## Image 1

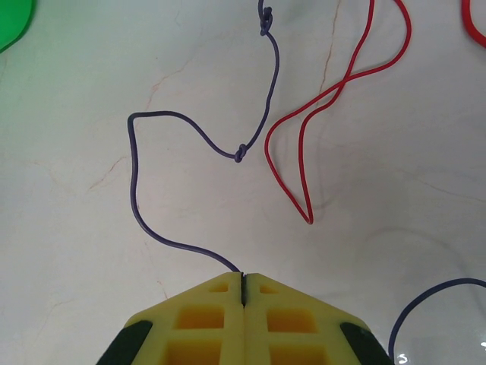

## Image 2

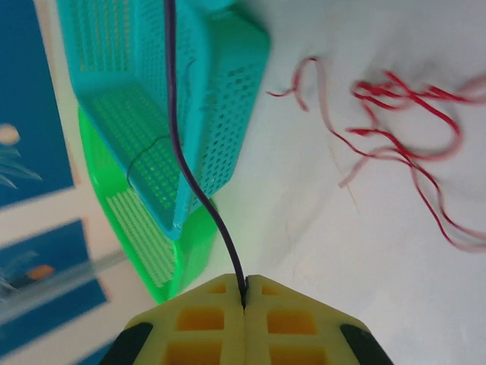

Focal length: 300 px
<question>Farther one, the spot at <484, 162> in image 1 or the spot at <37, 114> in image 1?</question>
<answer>spot at <37, 114> in image 1</answer>
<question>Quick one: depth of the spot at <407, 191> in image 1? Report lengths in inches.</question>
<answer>5.2</answer>
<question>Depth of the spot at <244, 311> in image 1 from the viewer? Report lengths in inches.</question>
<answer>2.7</answer>
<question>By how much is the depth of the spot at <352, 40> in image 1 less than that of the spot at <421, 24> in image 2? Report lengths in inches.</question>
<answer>1.6</answer>
